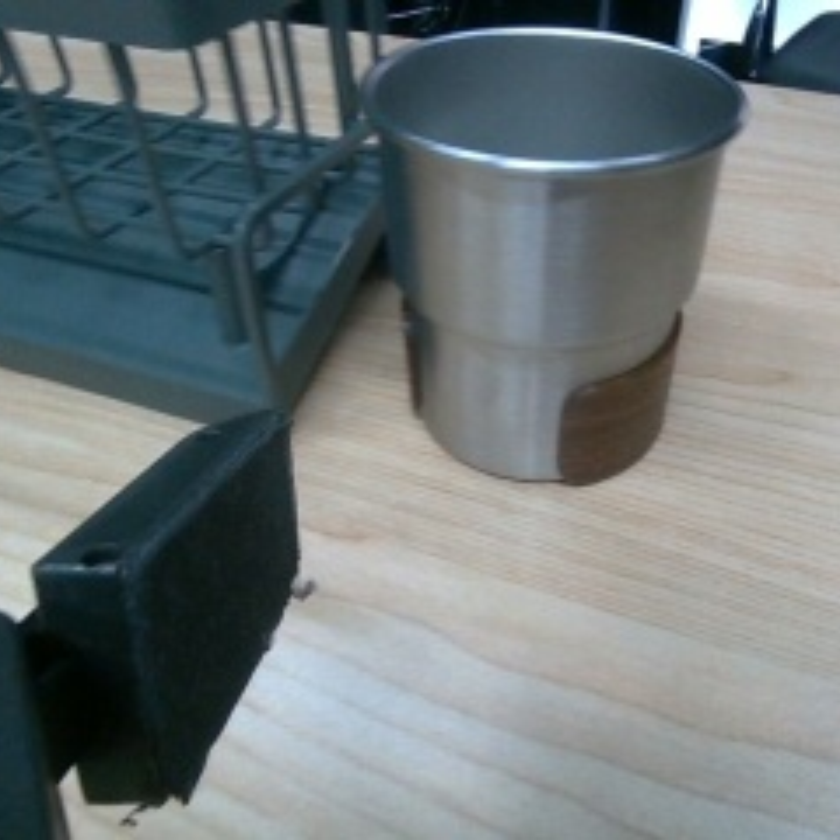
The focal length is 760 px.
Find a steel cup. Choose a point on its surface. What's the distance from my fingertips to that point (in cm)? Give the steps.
Where the fingertips would meet: at (579, 478), depth ~ 11.2 cm
Steel cup: at (551, 246), depth ~ 13.7 cm
Forward = object depth - fingertip depth = 13.7 - 11.2 = 2.5 cm
Right of the fingertips ~ -0.3 cm
Down from the fingertips ~ -4.0 cm
Distance = sqrt(forward**2 + right**2 + down**2) = sqrt(2.5**2 + (-0.3)**2 + (-4.0)**2) = 4.7 cm
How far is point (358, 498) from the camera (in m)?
0.18
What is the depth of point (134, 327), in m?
0.20
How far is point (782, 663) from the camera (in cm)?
15.1
